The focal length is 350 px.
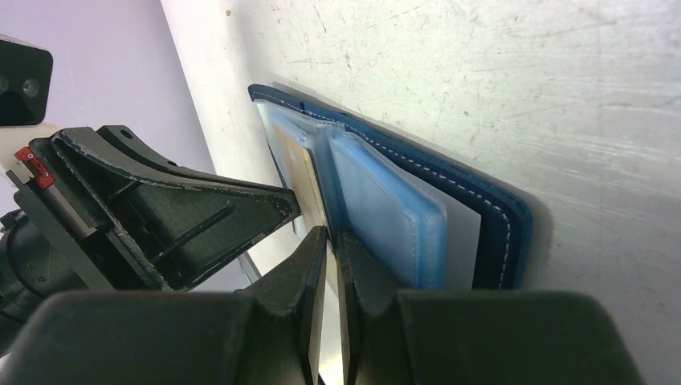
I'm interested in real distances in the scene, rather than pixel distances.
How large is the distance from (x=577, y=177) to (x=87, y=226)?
200mm

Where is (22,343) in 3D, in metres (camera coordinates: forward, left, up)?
(0.031, 0.028, -0.014)

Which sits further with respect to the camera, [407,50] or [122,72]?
[122,72]

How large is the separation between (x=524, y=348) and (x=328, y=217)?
11.0 centimetres

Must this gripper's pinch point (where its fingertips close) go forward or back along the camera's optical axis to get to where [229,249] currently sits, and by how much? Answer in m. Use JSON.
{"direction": "forward", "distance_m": 0.046}

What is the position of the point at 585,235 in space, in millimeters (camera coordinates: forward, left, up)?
(63, -45, -8)

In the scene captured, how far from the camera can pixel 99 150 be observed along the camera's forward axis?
174mm

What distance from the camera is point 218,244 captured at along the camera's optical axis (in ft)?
0.634

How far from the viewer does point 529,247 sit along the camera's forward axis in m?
0.073

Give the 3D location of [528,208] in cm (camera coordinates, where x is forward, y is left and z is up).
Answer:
(7.1, -3.9, -0.3)

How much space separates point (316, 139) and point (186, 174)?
0.336 feet

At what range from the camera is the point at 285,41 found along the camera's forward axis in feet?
0.509

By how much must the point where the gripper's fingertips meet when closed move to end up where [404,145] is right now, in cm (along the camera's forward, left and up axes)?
(-5.0, -2.2, 3.1)

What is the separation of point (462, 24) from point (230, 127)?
31.1 centimetres

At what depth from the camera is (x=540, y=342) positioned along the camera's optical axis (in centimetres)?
3.1

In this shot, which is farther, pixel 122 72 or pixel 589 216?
pixel 122 72

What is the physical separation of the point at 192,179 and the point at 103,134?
5.7 cm

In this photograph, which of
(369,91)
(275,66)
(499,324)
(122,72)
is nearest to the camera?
(499,324)

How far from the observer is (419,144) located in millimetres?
96

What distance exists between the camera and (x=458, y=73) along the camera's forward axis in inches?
2.99

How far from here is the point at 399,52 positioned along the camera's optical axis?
91mm

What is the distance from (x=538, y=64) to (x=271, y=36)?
0.139 metres

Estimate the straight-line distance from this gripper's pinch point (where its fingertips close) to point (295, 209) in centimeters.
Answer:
5.5

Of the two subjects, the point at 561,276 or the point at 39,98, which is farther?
the point at 39,98

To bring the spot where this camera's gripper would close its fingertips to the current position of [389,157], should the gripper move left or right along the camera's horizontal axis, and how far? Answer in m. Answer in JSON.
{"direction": "right", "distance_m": 0.019}

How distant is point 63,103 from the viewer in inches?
21.13

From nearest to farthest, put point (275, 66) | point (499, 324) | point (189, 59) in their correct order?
1. point (499, 324)
2. point (275, 66)
3. point (189, 59)
